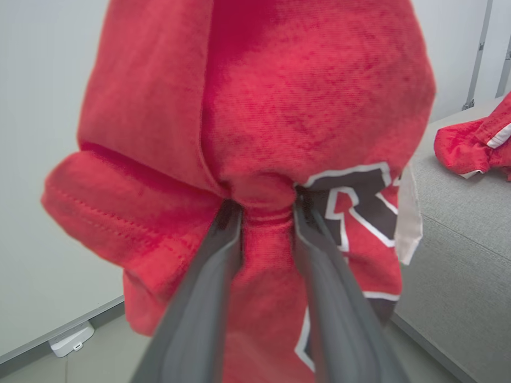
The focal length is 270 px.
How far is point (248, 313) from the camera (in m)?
0.098
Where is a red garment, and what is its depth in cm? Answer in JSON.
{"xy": [261, 87], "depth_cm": 7.9}
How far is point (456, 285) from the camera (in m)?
0.385
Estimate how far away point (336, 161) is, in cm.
8.6
